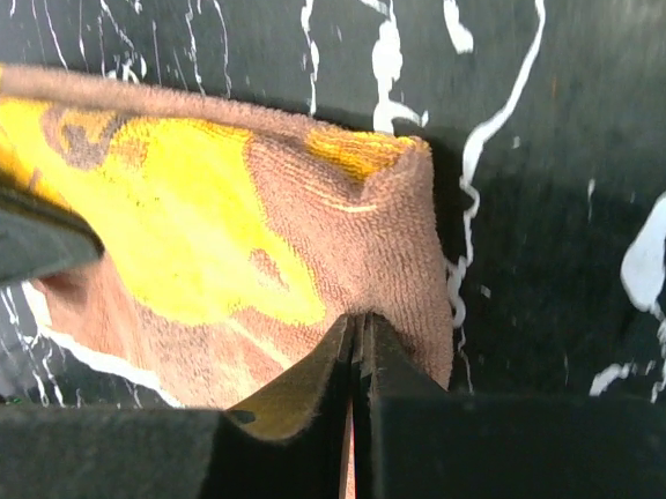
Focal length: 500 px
Operator: the depth at point (576, 340)? Answer in a sentence.
Robot: The depth is 11.4 centimetres.
Operator: What is the distance between the camera and point (104, 194)? Tell me briefly.
Robot: Roughly 18.9 centimetres.
Operator: Point (659, 187) — depth? Tell me briefly.
Robot: Estimated at 9.2 centimetres.
Operator: How far away from the viewer does point (421, 382) sit? Answer in a sentence.
Robot: It's 8.8 centimetres away.
Operator: camera to point (199, 315) longer than camera to point (608, 284)? Answer yes or no.
Robot: yes
Operator: At what distance from the camera does point (402, 382) appear? Tell me briefly.
Robot: Approximately 8.8 centimetres.
Operator: So how far is point (608, 284) from point (659, 187)? Answer in a sentence.
Robot: It comes to 2.4 centimetres.
